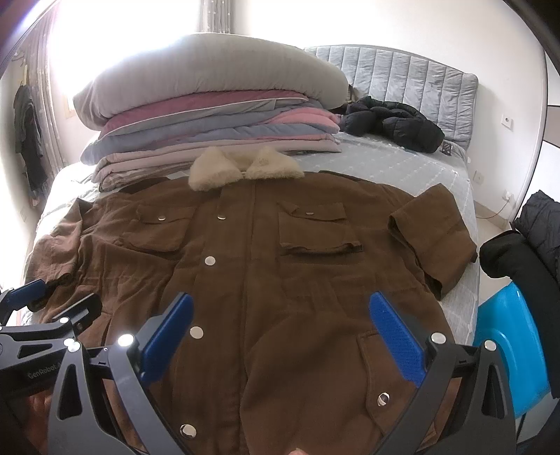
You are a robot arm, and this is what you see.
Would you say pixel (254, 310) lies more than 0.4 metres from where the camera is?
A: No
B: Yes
A
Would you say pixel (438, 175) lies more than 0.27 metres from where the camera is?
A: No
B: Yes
B
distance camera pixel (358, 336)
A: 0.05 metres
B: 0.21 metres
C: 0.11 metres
B
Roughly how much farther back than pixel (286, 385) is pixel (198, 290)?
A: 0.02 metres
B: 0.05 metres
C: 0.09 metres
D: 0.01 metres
C
